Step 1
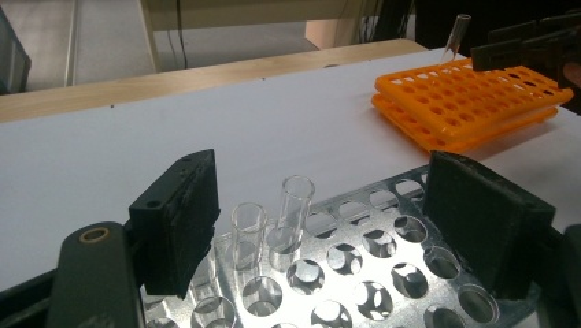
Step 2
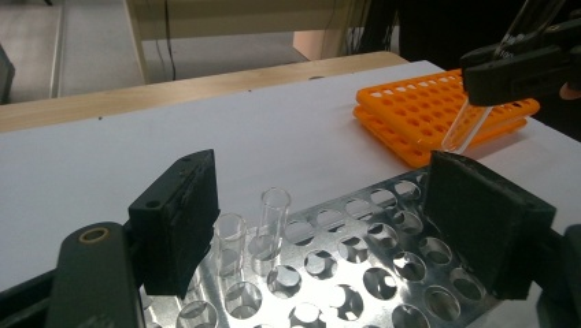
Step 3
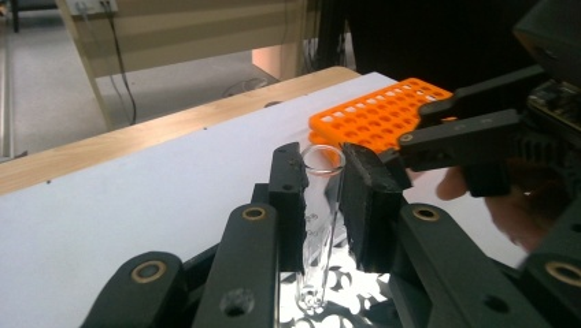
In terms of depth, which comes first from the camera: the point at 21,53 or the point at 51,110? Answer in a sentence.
Between the point at 51,110 and the point at 21,53, the nearer to the camera turns out to be the point at 51,110.
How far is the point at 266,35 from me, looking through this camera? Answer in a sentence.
Measured from the camera, the point at 266,35 is 165.9 cm away.
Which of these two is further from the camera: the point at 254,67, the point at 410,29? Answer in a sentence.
Comparing how far the point at 254,67 and the point at 410,29 are from the camera, the farther is the point at 254,67.
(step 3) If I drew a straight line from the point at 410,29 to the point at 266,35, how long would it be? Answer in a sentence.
As the crow flies, the point at 410,29 to the point at 266,35 is 79.6 cm.
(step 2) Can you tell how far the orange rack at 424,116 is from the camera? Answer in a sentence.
By my estimate, the orange rack at 424,116 is 35.4 cm from the camera.
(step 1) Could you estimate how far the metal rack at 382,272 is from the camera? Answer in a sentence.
Relative to the camera, the metal rack at 382,272 sits at a depth of 15.2 cm.
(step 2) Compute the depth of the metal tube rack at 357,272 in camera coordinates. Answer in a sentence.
The photo places the metal tube rack at 357,272 at a depth of 16.6 cm.
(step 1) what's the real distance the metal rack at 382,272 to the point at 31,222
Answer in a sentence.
Going straight from the metal rack at 382,272 to the point at 31,222 covers 26.7 cm.
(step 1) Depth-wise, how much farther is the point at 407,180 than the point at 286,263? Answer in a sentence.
Relative to the point at 286,263, the point at 407,180 is further back by 5.2 cm.
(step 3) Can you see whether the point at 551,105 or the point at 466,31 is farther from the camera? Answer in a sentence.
Comparing the point at 551,105 with the point at 466,31, the object at greater depth is the point at 466,31.
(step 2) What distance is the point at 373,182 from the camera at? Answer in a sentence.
The estimated depth of the point at 373,182 from the camera is 32.8 cm.
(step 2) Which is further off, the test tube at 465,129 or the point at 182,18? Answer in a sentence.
Seen from the camera, of the test tube at 465,129 and the point at 182,18 the further one is the point at 182,18.
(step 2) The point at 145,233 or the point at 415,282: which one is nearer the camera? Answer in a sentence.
For the point at 145,233 versus the point at 415,282, closer to the camera is the point at 145,233.
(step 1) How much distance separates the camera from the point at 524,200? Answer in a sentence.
The camera's distance to the point at 524,200 comes out to 6.8 cm.
